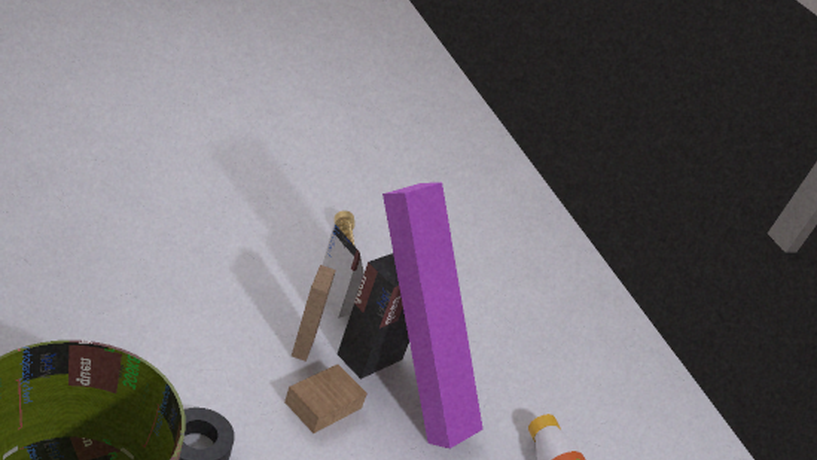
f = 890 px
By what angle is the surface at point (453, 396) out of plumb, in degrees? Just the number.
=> 38
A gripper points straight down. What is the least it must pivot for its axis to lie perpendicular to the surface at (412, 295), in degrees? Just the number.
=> 90
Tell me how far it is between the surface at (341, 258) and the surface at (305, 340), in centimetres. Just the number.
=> 10.2
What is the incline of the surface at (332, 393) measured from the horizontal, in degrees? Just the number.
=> 0
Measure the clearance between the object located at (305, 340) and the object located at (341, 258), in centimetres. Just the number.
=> 4.5
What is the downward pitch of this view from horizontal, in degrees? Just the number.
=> 34
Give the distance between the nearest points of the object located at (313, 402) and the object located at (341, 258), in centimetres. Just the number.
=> 9.2
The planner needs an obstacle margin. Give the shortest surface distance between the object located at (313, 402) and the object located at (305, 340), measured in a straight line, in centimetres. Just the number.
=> 3.2
